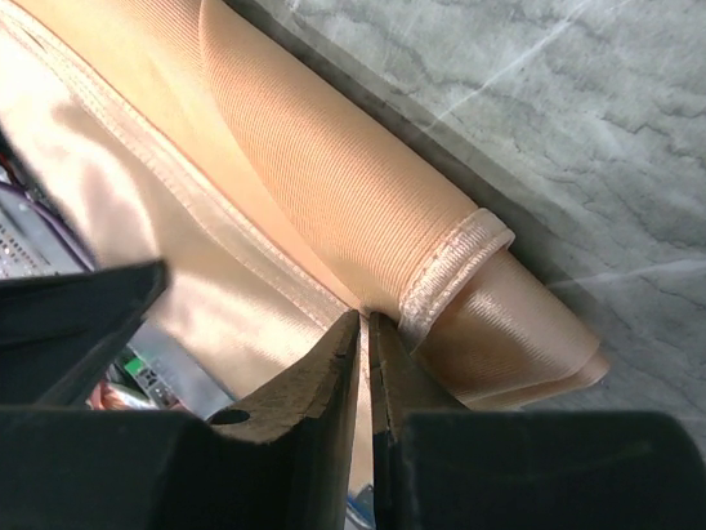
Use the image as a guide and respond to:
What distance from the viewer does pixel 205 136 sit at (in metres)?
0.141

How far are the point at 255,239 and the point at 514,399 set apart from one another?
9.3 centimetres

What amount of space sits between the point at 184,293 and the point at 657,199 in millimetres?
191

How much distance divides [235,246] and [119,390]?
92.0 centimetres

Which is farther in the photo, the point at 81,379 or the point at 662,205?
the point at 81,379

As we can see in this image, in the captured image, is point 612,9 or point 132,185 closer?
point 612,9

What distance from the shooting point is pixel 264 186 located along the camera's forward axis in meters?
0.125

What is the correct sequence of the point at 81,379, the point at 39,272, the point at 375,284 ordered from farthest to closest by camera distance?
the point at 39,272, the point at 81,379, the point at 375,284

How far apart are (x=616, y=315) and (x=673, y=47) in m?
0.048

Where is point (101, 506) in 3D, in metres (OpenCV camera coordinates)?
(-0.016, 0.015, 0.033)

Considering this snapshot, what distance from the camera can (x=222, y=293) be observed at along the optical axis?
20.4 centimetres

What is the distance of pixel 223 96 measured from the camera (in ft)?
0.375

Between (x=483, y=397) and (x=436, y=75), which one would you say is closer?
(x=436, y=75)

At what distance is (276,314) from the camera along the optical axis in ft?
0.628

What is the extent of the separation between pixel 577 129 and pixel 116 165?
0.645 ft

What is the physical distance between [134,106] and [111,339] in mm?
93

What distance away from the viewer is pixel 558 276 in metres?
0.094

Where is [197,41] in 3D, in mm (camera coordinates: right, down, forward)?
(-35, -51, 117)

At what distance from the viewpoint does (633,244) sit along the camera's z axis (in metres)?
0.078

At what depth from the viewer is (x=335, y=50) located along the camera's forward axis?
0.099 metres

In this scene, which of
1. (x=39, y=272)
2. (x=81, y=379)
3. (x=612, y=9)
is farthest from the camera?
(x=39, y=272)

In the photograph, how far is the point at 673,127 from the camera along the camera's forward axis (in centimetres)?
6.4

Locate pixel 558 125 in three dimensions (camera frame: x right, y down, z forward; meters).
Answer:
(0.031, -0.021, 0.075)
